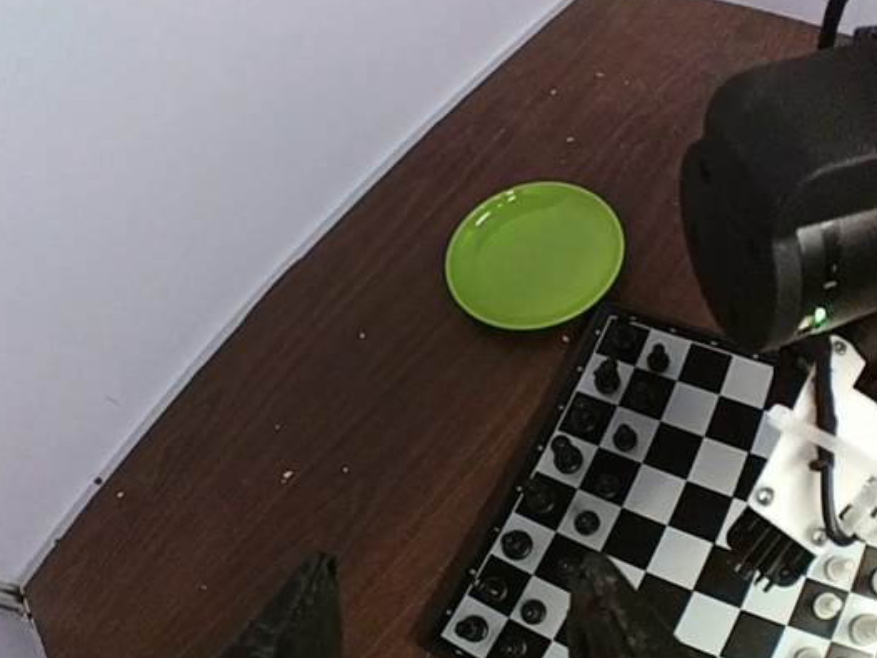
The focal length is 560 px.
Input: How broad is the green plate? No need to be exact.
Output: 152 millimeters
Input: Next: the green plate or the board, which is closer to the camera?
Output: The board
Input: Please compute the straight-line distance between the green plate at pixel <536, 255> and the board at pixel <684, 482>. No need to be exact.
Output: 225 millimeters
